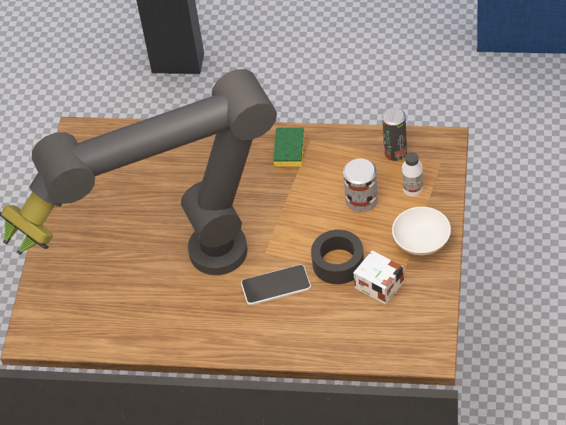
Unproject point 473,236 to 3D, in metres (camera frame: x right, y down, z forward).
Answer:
(0.530, 0.068, 4.675)

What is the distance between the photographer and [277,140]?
3.930 m

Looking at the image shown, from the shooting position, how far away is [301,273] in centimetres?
370.7

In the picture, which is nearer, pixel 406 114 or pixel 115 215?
pixel 115 215

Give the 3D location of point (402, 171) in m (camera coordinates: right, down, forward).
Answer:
(0.269, -0.091, 3.778)

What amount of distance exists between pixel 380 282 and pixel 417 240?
18.1 cm

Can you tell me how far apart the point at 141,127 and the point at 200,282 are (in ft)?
1.517

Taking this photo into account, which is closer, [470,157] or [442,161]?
[442,161]

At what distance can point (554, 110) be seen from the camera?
493.6cm

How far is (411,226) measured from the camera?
3.760 meters

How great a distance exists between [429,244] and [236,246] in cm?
42.9

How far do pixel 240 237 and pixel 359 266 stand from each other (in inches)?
11.35

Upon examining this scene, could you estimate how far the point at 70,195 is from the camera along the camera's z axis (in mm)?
3427

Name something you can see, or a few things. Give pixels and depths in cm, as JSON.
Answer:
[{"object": "bowl", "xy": [421, 230], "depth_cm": 375.7}]

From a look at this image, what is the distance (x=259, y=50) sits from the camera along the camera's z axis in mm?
5189

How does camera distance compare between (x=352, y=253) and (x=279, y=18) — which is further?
(x=279, y=18)

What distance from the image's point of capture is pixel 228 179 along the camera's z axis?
3544mm

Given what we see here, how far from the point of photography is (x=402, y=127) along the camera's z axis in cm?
380.7
